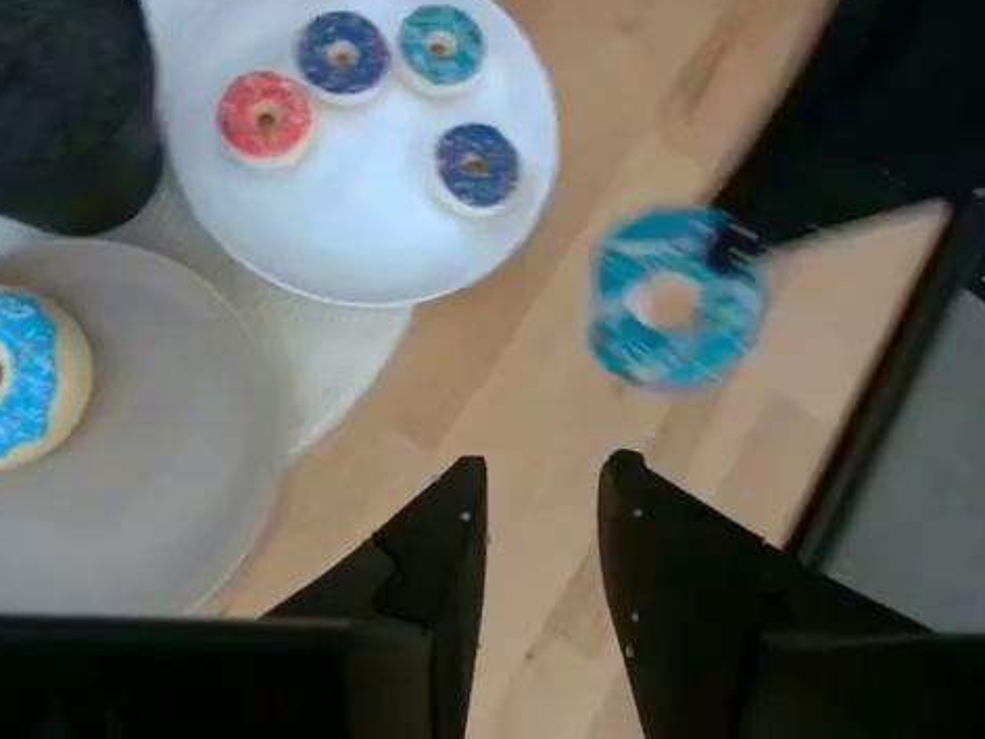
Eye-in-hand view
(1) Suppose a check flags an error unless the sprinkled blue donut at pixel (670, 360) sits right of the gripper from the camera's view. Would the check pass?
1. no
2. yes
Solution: 2
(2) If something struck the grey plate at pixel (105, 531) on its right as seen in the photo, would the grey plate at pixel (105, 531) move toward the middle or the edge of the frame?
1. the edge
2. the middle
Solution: 1
